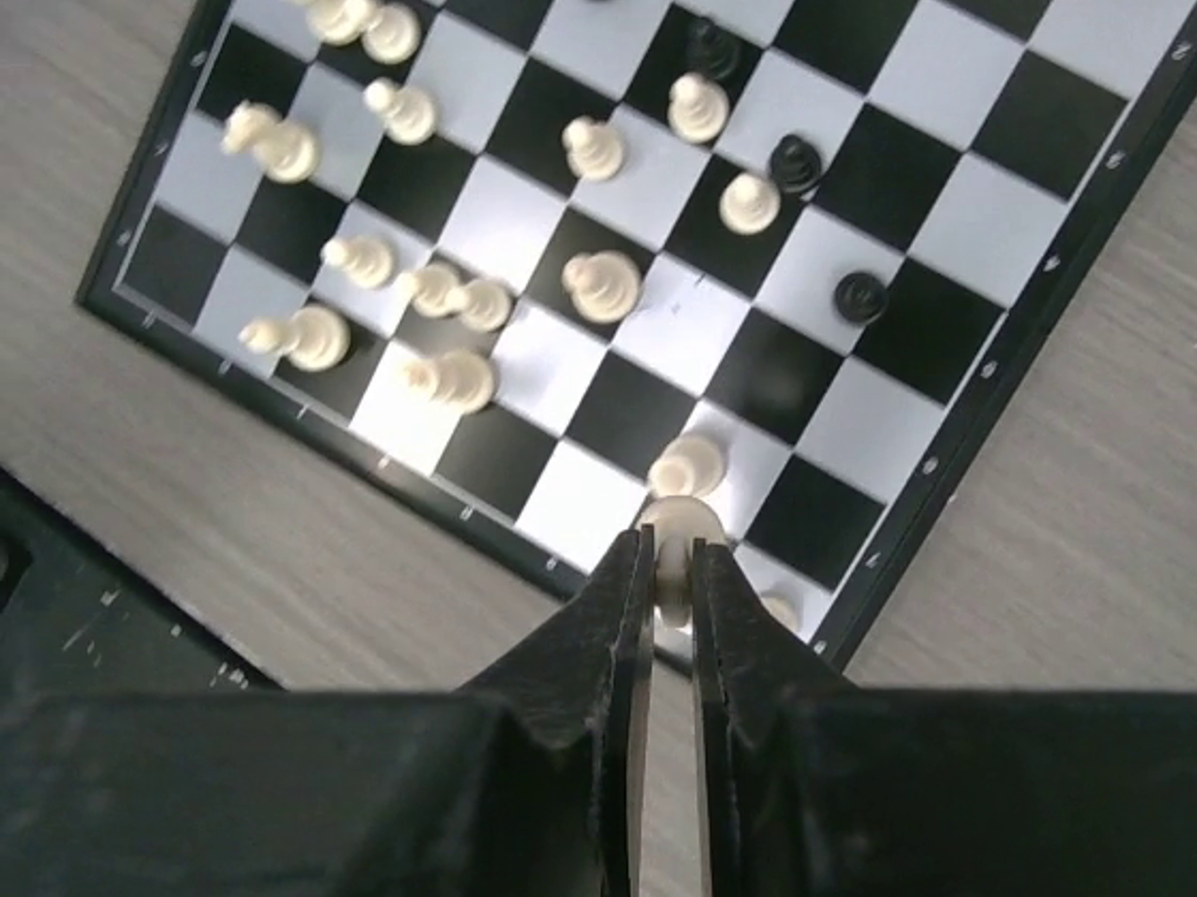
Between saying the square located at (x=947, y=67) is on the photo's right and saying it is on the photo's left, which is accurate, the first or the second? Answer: The first.
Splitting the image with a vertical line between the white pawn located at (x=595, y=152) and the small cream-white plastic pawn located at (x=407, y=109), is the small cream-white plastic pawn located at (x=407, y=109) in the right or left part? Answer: Left.
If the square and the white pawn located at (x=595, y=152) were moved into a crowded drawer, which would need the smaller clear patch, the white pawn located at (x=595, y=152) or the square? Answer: The white pawn.
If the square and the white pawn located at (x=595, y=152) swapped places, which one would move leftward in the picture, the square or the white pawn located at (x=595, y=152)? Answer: The square.
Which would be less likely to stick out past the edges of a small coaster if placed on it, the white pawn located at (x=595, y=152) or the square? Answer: The white pawn.
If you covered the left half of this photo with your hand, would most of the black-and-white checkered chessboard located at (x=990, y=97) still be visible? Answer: Yes.
